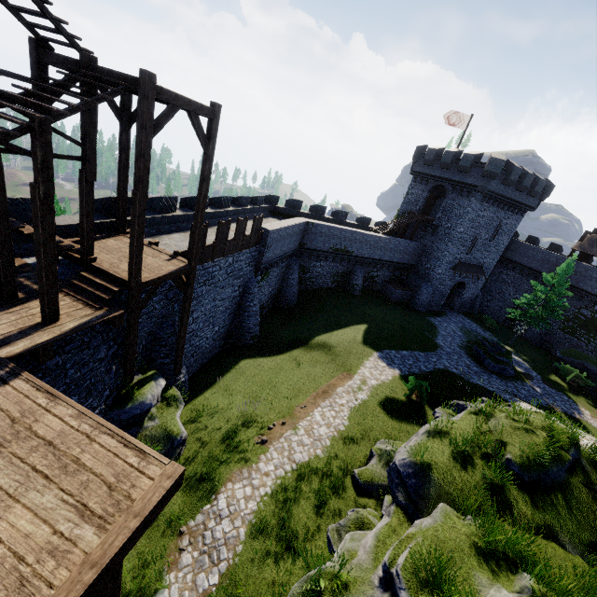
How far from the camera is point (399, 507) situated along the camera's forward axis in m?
8.67

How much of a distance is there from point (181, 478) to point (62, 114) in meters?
8.07

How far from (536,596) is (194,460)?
37.4 ft

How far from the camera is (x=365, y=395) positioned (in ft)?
59.3

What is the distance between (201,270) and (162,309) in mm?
2901

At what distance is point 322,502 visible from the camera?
1149 centimetres

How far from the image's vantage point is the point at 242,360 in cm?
2114

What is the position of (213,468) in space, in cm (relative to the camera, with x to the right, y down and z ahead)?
(-349, 696, 1220)

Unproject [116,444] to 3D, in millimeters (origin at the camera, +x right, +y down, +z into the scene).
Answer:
(-3522, 2820, 5766)

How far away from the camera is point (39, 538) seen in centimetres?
429

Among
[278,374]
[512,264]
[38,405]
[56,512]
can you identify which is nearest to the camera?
[56,512]

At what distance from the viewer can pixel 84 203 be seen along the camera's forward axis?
941 cm

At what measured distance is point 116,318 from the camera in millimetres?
9367

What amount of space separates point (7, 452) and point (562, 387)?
37072 mm

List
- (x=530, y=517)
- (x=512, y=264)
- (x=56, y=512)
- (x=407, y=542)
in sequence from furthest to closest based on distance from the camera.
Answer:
(x=512, y=264)
(x=530, y=517)
(x=407, y=542)
(x=56, y=512)

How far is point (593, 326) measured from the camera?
3288cm

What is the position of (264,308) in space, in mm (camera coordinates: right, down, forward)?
(-3190, 918, 27969)

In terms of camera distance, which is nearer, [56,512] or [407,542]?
[56,512]

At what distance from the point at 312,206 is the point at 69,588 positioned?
32.3 meters

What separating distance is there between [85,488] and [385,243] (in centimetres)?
3231

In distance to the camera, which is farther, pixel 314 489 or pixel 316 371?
pixel 316 371

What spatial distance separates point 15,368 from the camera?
21.4 ft

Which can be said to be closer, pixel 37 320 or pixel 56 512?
pixel 56 512
